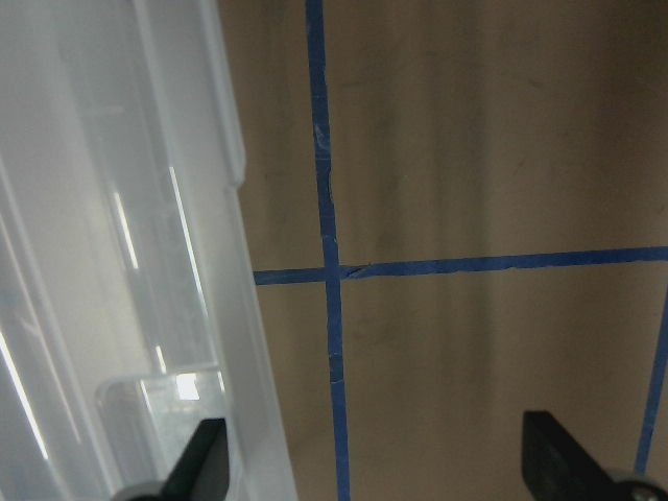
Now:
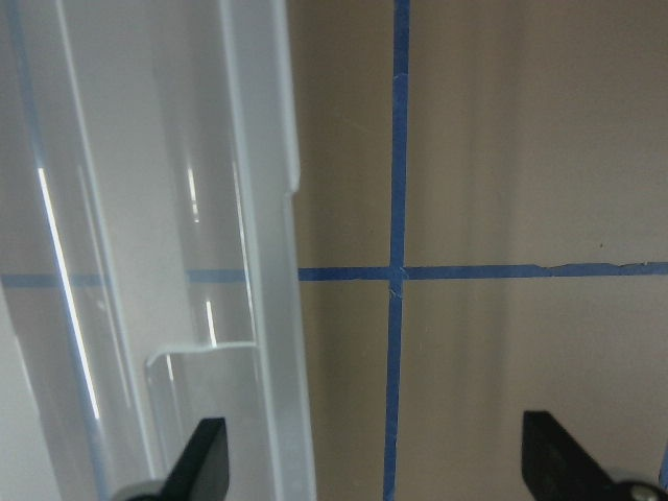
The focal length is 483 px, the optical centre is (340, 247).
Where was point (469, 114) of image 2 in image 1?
out of view
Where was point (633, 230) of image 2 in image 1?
out of view
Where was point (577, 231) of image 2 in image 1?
out of view
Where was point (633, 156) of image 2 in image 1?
out of view
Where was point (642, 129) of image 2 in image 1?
out of view
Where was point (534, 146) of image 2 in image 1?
out of view
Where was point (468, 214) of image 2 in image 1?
out of view
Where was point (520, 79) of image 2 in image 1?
out of view
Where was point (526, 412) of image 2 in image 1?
on the gripper
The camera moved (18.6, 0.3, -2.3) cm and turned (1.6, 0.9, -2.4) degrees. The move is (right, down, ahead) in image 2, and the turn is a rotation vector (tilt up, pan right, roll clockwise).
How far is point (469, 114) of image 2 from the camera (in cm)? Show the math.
Same point in image 1: out of view, so can't triangulate
Estimated depth ≈ 32.4 cm
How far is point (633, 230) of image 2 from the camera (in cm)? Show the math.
Same point in image 1: out of view, so can't triangulate
Estimated depth ≈ 35.0 cm
